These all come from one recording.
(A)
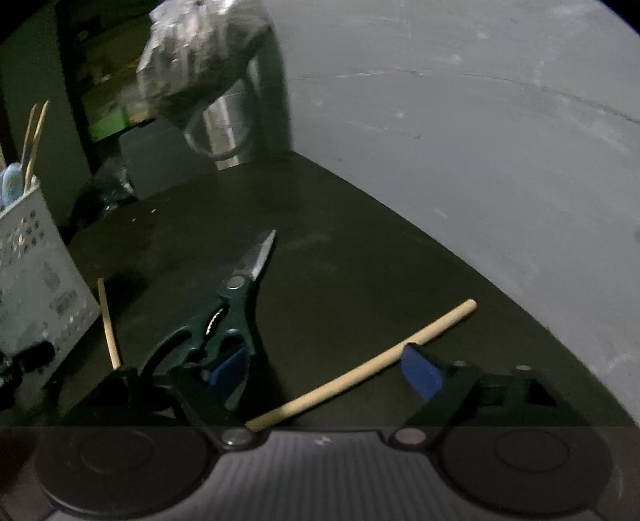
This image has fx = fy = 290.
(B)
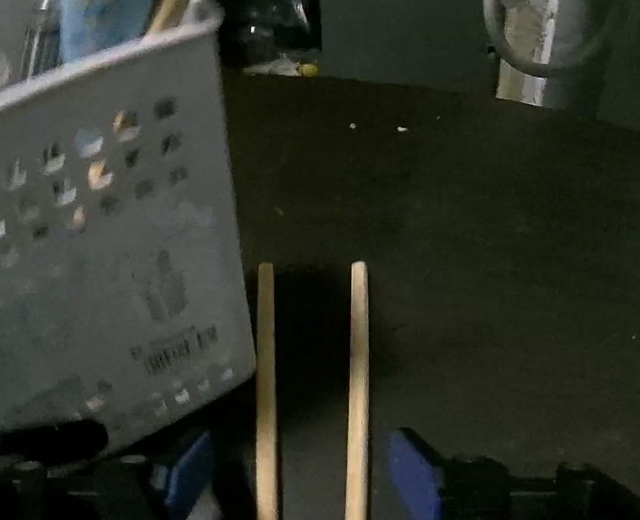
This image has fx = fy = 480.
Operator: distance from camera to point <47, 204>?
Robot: Approximately 10.0 centimeters.
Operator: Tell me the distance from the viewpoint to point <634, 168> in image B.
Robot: Roughly 33.1 centimeters from the viewpoint.
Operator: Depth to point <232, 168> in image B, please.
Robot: I'd estimate 32.1 centimeters.
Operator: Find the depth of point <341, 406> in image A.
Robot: It's 14.3 centimeters away.
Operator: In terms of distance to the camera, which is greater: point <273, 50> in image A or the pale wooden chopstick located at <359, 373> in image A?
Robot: Point <273, 50> in image A, I'd say.
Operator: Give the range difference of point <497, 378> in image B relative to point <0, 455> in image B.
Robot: The gap is 7.0 centimeters.
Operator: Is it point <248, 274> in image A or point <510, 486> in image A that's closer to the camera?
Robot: That would be point <510, 486> in image A.
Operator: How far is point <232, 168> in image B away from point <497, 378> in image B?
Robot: My estimate is 21.6 centimeters.
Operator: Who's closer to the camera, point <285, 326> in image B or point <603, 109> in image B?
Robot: Pretty sure it's point <285, 326> in image B.
